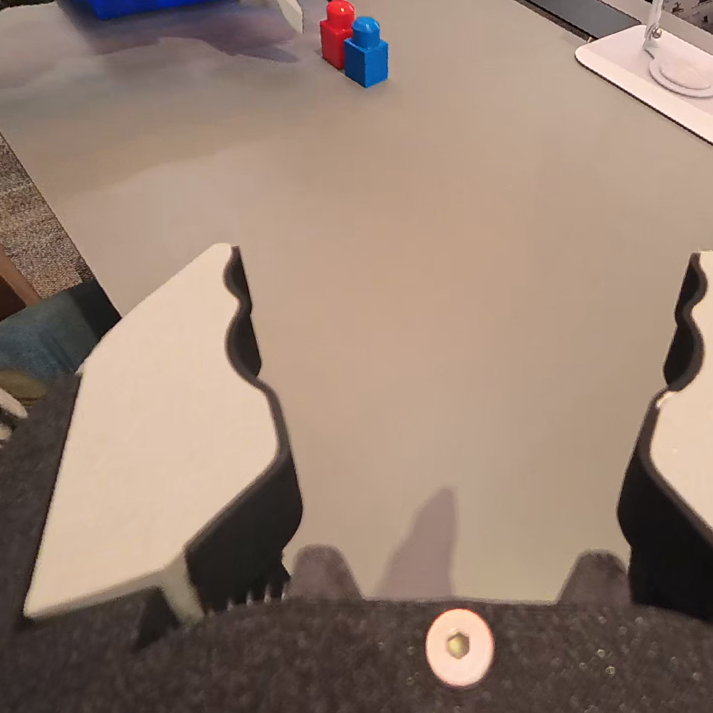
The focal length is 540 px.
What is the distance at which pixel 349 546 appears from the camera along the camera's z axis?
0.973ft

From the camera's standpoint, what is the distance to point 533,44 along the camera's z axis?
55.7 centimetres

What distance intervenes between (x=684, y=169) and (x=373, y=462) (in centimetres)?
39.9

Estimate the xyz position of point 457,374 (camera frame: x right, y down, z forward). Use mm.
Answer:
(69, 10, 343)

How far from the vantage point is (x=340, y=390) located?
1.124ft

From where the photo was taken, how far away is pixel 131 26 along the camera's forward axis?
0.575 metres

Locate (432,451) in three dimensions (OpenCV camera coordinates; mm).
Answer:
(49, 53, 318)

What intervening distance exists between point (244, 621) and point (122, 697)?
1.0cm

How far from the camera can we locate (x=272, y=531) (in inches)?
3.11

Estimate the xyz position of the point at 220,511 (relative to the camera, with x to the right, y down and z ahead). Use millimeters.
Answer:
(-15, 18, 72)

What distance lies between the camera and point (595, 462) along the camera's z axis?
306 millimetres

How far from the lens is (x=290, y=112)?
0.493 meters

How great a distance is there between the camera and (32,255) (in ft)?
4.645

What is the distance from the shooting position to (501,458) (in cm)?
31.3
